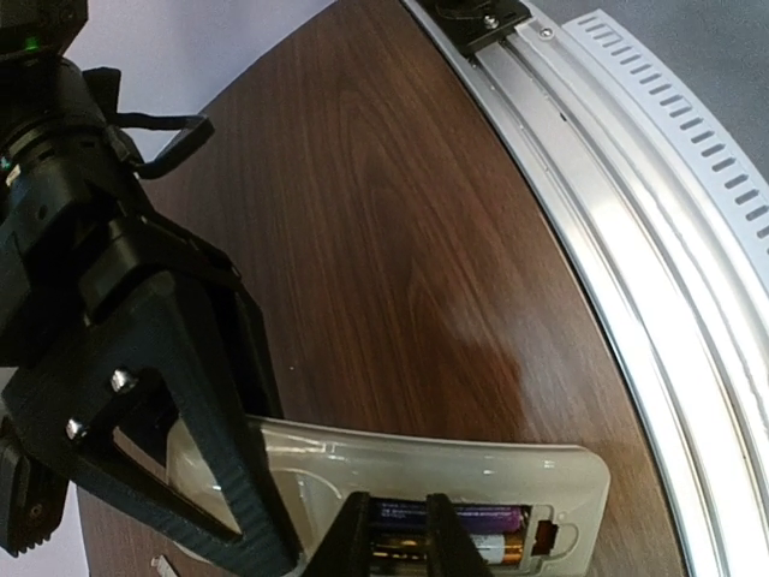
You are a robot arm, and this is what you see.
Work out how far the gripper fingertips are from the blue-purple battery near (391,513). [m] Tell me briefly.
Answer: Distance from the claw tips to the blue-purple battery near (391,513) is estimated at 0.002 meters.
